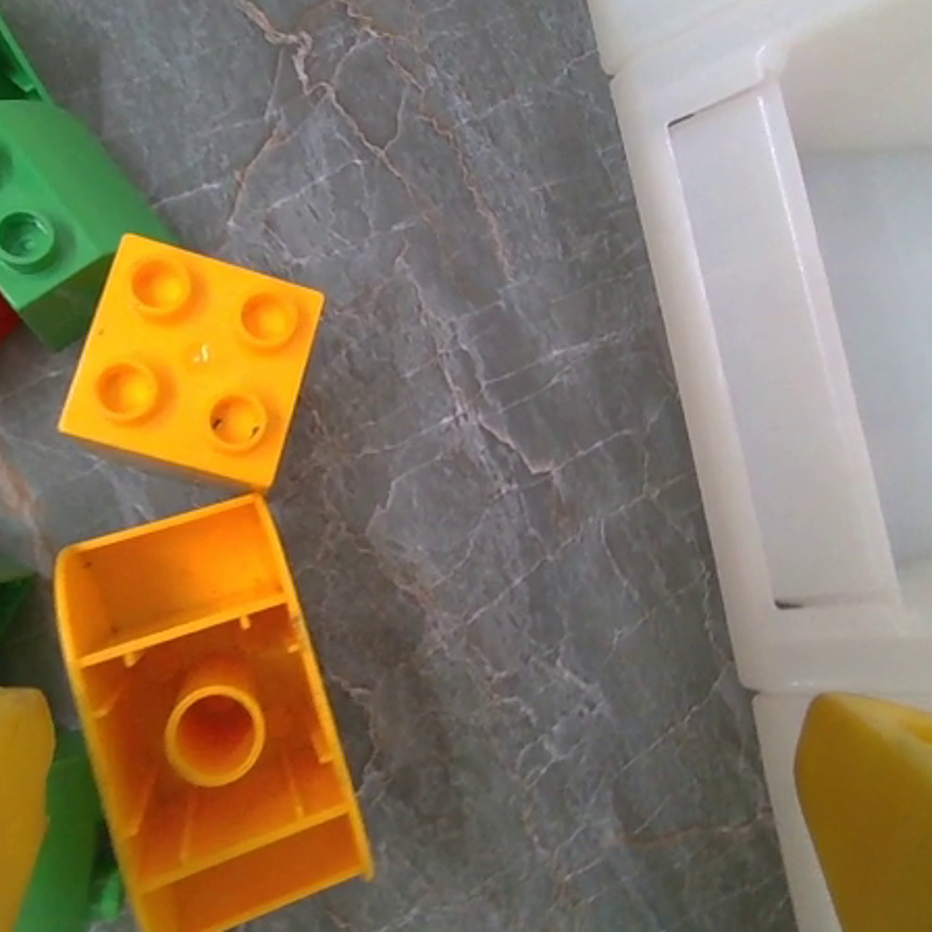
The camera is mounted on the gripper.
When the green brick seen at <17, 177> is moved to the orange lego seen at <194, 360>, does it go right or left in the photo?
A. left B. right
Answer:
B. right
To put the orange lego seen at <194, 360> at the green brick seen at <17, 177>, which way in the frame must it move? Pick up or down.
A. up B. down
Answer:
A. up
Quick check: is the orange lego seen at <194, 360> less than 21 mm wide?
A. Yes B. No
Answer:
B. No
